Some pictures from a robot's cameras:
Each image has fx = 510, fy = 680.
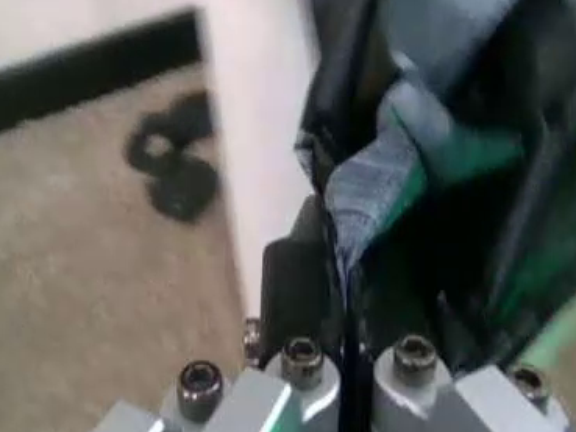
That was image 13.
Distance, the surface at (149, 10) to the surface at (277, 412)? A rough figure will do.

around 0.49 metres

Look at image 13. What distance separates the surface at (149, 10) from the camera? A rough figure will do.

around 0.51 metres

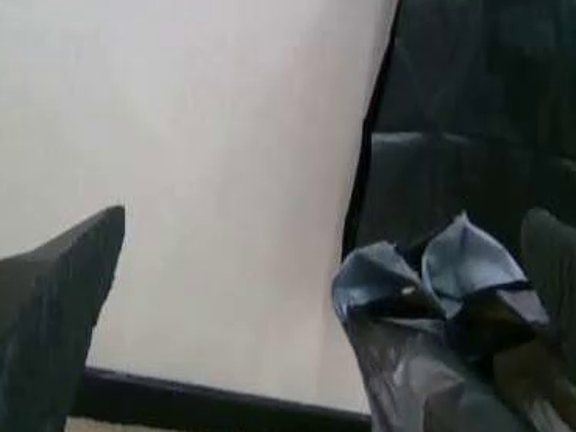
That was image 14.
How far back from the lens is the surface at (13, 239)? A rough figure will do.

around 0.52 metres

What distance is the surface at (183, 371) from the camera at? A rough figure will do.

around 0.59 metres

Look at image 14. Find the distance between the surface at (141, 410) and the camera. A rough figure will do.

around 0.59 metres

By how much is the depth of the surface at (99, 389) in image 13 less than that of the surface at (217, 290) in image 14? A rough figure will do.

0.21 metres

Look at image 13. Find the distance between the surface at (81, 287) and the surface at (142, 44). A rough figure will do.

around 0.22 metres

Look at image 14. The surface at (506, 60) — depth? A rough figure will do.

around 0.46 metres

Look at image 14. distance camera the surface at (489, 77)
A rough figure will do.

around 0.46 metres

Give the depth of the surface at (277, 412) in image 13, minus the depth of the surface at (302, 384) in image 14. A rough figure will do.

-0.53 metres

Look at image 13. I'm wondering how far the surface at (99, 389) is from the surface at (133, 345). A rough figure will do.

around 0.03 metres

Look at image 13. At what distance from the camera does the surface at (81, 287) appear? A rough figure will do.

around 0.40 metres

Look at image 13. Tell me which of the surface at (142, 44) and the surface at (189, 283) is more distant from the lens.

the surface at (142, 44)

